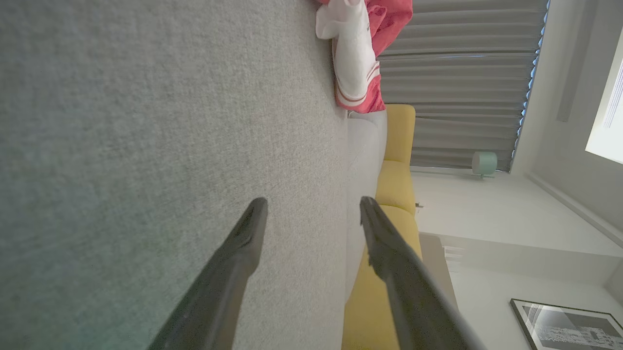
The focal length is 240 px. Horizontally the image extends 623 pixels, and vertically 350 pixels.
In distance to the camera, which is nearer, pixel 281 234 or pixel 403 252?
pixel 403 252

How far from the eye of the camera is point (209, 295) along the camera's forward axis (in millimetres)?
61

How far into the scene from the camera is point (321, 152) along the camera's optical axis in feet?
0.77

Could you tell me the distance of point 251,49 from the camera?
0.400 feet

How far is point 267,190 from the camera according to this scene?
5.88 inches

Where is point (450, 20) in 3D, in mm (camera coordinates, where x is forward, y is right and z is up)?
(2905, 1747, 2094)

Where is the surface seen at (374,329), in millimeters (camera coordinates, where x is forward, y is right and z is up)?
(838, 223, -517)

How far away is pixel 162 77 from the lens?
8.3 centimetres

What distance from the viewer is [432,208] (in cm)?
236.9

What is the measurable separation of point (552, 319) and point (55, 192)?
2.28 m

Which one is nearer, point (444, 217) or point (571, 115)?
point (444, 217)

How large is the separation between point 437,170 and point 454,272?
1.98 m

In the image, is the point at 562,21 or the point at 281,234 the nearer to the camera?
the point at 281,234

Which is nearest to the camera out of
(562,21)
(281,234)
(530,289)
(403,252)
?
(403,252)

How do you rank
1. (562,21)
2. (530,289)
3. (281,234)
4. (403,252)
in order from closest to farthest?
(403,252)
(281,234)
(530,289)
(562,21)

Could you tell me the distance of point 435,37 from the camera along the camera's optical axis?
9.908 ft

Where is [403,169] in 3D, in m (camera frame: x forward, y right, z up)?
(2.513, 0.966, 0.166)

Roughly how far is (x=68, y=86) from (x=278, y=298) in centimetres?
16.6

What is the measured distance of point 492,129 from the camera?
3187 mm

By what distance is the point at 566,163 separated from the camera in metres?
2.54

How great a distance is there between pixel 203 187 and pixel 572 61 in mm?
4234

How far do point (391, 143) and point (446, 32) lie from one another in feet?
5.54

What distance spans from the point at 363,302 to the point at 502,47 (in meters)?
3.61
